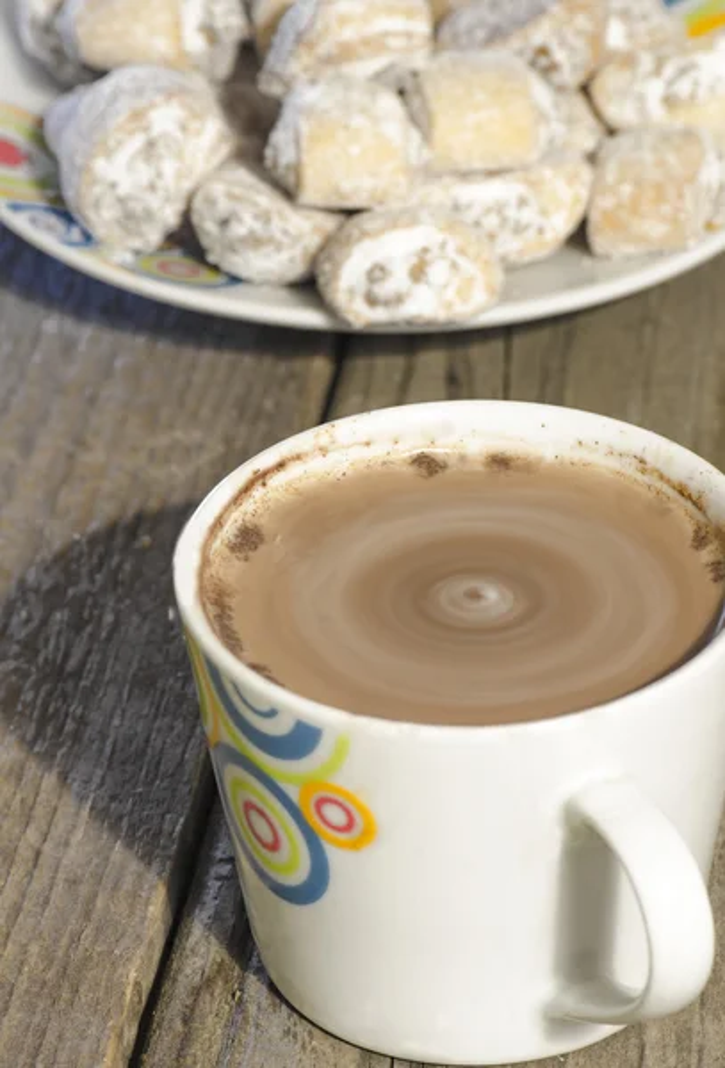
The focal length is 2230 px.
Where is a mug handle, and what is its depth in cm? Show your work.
Location: (658, 906)
Opposite edges: (633, 784), (651, 1019)
Apparent span = sqrt((651 - 633)**2 + (1019 - 784)**2) = 236 px
Real span ~ 3.9 cm
Distance from the camera = focal length * real span / apparent span = 2230 * 3.9 / 236 = 36.9 cm
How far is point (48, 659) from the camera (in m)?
0.534
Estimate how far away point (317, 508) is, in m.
0.452
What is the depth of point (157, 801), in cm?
48.9
